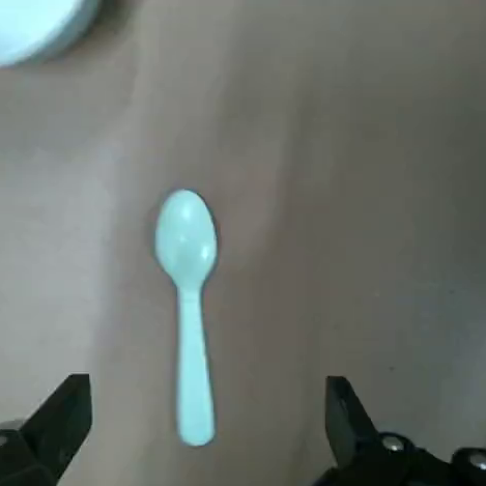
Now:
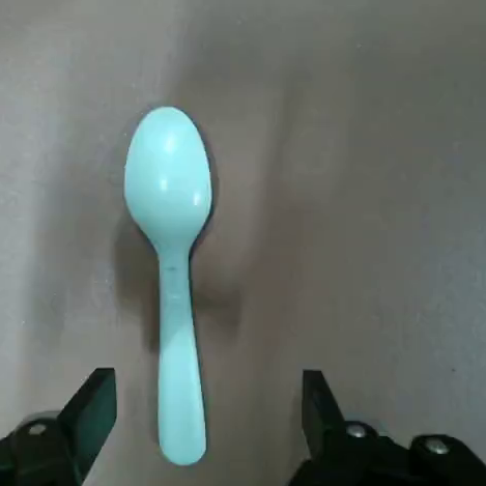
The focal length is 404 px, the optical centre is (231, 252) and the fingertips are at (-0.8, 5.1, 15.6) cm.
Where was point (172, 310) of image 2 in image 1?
[188, 331]
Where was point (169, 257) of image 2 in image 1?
[185, 292]
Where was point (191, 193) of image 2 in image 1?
[201, 246]
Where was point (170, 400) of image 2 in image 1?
[185, 397]
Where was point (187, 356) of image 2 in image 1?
[200, 365]
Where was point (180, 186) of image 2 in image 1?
[195, 243]
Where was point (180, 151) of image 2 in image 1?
[195, 220]
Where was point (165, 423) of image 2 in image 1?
[181, 413]
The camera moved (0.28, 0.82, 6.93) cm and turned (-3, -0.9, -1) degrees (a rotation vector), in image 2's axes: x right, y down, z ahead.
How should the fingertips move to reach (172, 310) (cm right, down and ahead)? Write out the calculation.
Same point in image 1: (188, 331)
Lens distortion: small
Corrected for the turn = (188, 331) rotated by (3, 0.9, 1) degrees = (194, 308)
Parallax in x = 194 − 172 = 22 px
Pixels from centre = 194 − 231 = -37 px
Depth = (focal length × move right − pixels from centre × move ahead) / parallax = (404 × 0.28 − (-37) × 6.93) / 22 = (113.12 − (-256.41)) / 22 = 369.53 / 22 = 16.8 cm
Right of the camera = (x − centre x) × depth / focal length = (172 − 231) × 16.8 / 404 = -2.5 cm
Down from the camera = (y − centre y) × depth / focal length = (310 − 252) × 16.8 / 404 = 2.4 cm
From the fingertips = (right, down, depth) − fingertips = (-2.5, 2.4, 16.8) − (-0.8, 5.1, 15.6) = (-1.7, -2.7, 1.2) cm
Between the fingers? no
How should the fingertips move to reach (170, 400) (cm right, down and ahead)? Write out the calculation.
Same point in image 1: (185, 397)
Lens distortion: small
Corrected for the turn = (185, 397) rotated by (3, 0.9, 1) degrees = (190, 373)
Parallax in y = 373 − 400 = -27 px
Pixels from centre = 373 − 252 = 121 px
Depth = (focal length × move down − pixels from centre × move ahead) / parallax = (404 × 0.82 − 121 × 6.93) / (-27) = (331.28 − 838.53) / (-27) = -507.25 / (-27) = 18.8 cm
Right of the camera = (x − centre x) × depth / focal length = (170 − 231) × 18.8 / 404 = -2.8 cm
Down from the camera = (y − centre y) × depth / focal length = (400 − 252) × 18.8 / 404 = 6.9 cm
From the fingertips = (right, down, depth) − fingertips = (-2.8, 6.9, 18.8) − (-0.8, 5.1, 15.6) = (-2.0, 1.8, 3.2) cm
Between the fingers? no
